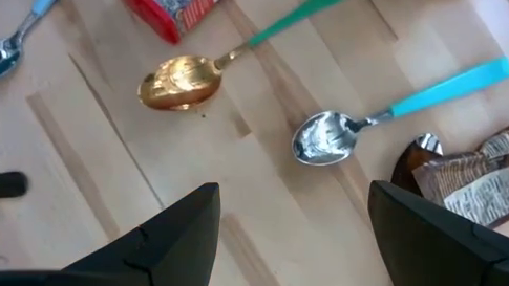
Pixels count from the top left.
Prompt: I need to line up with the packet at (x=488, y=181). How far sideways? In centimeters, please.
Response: right 16.0

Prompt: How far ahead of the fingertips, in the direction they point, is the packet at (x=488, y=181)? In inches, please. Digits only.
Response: 5.6

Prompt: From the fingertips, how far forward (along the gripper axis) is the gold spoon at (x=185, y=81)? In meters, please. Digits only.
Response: 0.144

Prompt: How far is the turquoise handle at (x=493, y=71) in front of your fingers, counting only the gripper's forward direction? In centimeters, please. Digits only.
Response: 18.1

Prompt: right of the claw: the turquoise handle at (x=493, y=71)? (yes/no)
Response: yes

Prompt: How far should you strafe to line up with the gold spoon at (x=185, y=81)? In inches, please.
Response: left 2.8

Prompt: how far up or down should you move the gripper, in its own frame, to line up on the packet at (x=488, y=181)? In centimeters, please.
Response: down 6.6

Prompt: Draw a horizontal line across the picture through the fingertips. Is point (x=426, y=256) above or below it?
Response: below

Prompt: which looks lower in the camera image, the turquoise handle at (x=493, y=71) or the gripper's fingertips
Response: the gripper's fingertips

